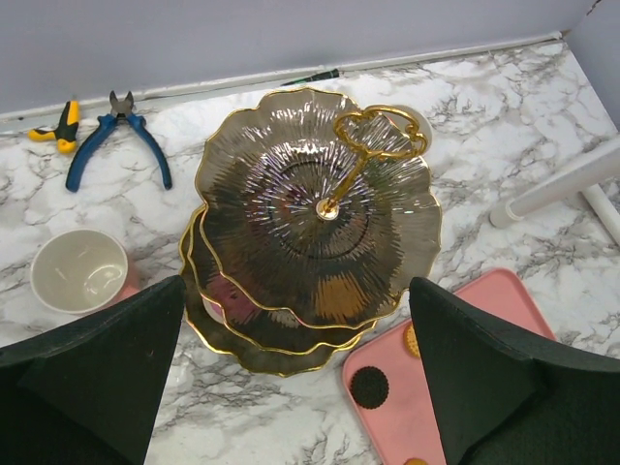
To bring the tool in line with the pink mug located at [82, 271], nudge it left.
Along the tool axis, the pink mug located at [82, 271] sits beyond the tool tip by 153 millimetres.
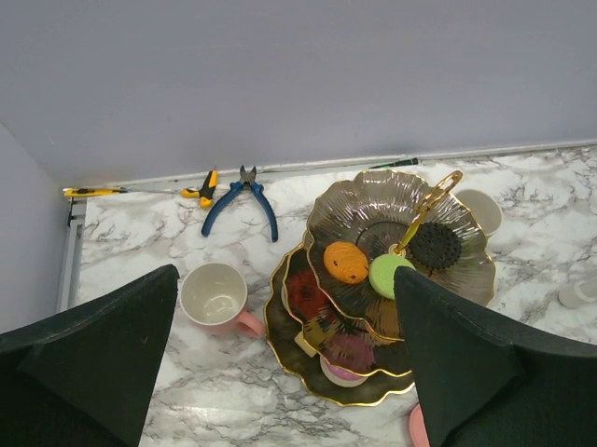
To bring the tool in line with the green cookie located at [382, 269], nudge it right.
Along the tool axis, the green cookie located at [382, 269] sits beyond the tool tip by 99 millimetres.
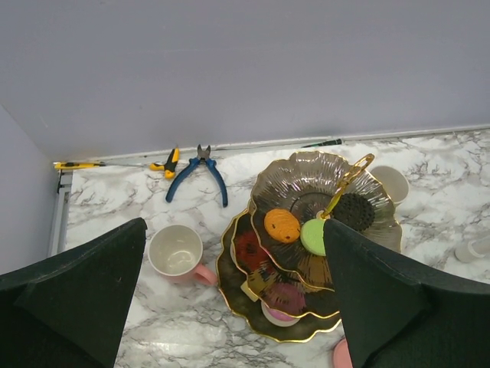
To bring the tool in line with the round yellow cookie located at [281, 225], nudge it right.
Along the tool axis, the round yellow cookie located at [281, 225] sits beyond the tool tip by 96 millimetres.
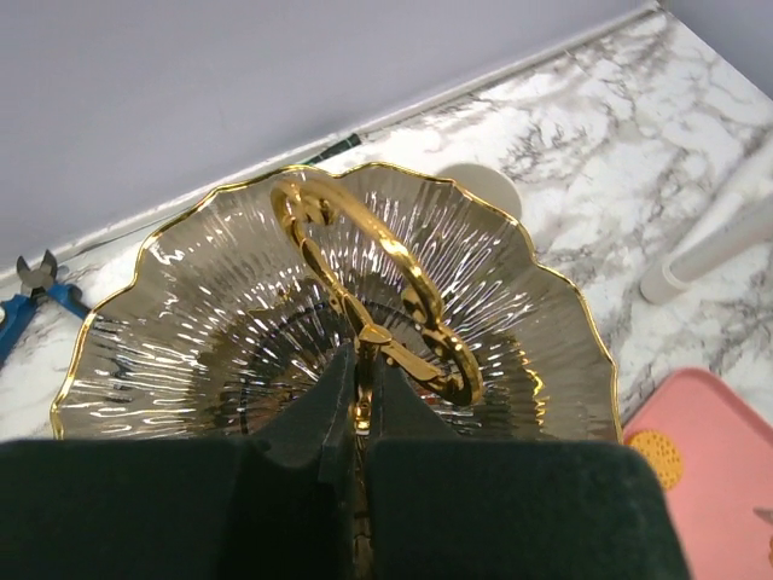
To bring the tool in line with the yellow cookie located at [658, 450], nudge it right.
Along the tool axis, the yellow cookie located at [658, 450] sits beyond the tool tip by 72 millimetres.
